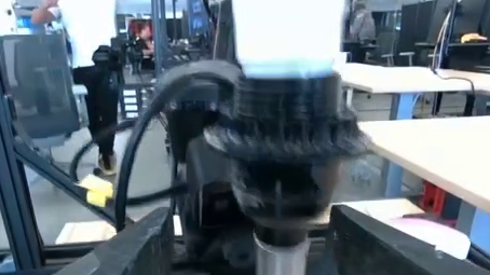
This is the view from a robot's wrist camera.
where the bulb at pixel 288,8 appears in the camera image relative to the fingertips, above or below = above
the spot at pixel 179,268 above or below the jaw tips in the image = below
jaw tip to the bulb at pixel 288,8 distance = 3in
